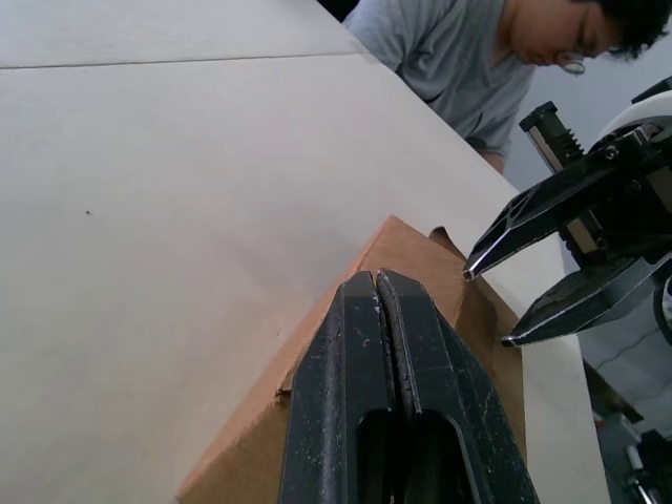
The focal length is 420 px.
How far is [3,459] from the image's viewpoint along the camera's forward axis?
0.104 meters

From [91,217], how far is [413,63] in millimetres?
765

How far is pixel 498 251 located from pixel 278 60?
0.300 meters

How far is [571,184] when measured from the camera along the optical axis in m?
0.142

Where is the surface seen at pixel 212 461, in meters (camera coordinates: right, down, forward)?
(-0.032, 0.054, 0.105)

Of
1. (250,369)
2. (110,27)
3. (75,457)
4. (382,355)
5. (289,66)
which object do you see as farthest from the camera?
(289,66)

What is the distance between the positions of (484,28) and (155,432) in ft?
2.904

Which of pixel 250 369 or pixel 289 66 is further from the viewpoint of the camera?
pixel 289 66

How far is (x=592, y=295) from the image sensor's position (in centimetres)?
12.8

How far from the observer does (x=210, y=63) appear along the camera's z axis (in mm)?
290

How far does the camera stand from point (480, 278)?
152 millimetres

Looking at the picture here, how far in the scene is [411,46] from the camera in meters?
0.768

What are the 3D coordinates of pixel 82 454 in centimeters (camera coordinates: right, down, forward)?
(-7.1, 5.7, 11.3)

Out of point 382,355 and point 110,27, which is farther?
point 110,27

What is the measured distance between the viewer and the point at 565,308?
12.8 cm

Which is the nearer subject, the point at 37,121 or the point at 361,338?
the point at 361,338

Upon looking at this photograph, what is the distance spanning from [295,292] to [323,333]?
0.133 meters

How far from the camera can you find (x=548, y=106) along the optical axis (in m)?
0.170

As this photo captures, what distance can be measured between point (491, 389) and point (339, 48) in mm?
498

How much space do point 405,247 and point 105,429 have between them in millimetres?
108

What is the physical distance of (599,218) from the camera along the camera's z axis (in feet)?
0.510

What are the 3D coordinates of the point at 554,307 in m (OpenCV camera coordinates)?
(0.071, 0.018, 0.132)

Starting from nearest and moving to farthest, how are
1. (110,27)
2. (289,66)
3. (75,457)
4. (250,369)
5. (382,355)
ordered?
(382,355)
(75,457)
(250,369)
(110,27)
(289,66)
